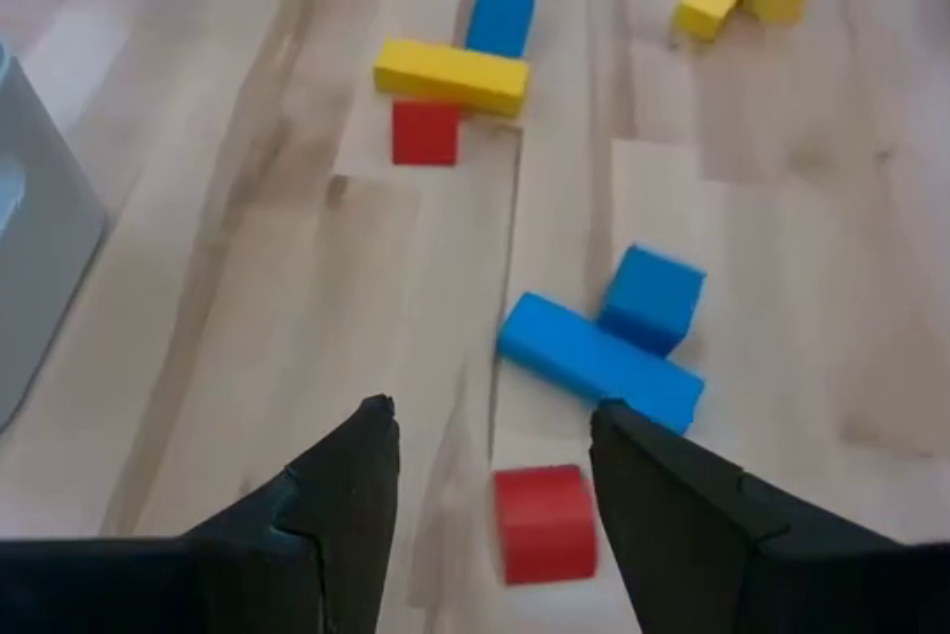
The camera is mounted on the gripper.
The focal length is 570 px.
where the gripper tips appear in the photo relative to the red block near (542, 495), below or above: above
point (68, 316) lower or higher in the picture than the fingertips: higher
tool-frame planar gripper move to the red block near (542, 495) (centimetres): right: 2, then down: 6
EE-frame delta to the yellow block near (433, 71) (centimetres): left: 2, then up: 8, then forward: 21
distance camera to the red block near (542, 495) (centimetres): 18
